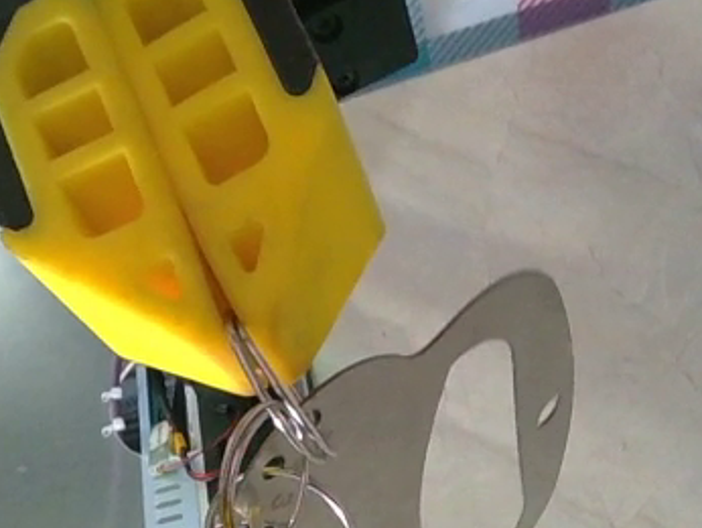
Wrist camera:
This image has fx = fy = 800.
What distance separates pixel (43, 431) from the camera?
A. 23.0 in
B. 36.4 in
A
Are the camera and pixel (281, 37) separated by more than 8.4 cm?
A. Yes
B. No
A
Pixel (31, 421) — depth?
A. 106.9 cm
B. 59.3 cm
B
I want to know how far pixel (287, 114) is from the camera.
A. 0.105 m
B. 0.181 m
A
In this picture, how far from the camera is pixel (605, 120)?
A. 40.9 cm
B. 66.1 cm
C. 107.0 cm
B
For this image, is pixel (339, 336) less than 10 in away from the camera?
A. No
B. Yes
A
